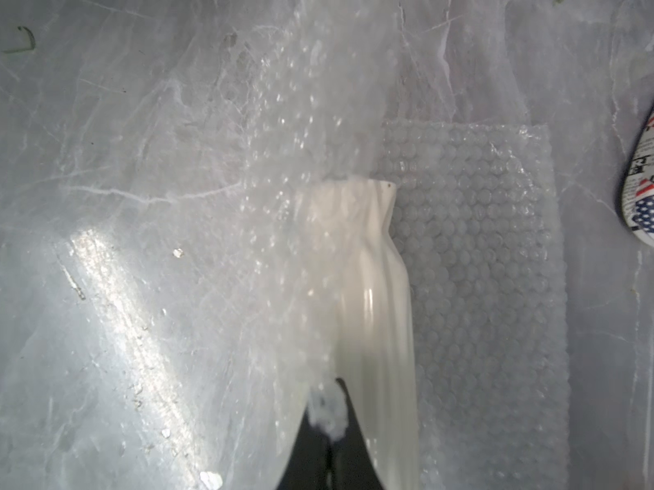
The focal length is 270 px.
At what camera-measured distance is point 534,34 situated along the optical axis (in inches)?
8.38

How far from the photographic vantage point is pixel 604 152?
0.228 metres

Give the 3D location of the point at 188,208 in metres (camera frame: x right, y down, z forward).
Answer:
(-0.079, -0.020, 0.153)

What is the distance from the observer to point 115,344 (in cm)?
14.4

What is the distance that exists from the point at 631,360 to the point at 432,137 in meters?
0.237

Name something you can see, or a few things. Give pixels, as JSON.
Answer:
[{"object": "cream-white ribbed vase", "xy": [372, 305]}, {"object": "clear bubble wrap", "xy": [481, 263]}]

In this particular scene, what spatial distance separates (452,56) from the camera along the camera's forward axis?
7.68 inches

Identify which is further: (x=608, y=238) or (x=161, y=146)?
(x=608, y=238)

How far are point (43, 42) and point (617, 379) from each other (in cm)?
43.7

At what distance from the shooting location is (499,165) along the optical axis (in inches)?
7.95

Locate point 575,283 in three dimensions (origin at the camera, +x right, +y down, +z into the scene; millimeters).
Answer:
(190, 27, 218)

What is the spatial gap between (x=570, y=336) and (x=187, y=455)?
273mm

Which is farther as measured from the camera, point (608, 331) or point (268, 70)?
point (608, 331)

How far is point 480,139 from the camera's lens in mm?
199

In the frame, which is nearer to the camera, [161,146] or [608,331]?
[161,146]

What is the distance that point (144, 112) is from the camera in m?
0.148

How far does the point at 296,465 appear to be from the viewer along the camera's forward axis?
0.065 m

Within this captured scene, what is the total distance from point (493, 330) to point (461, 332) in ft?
0.087
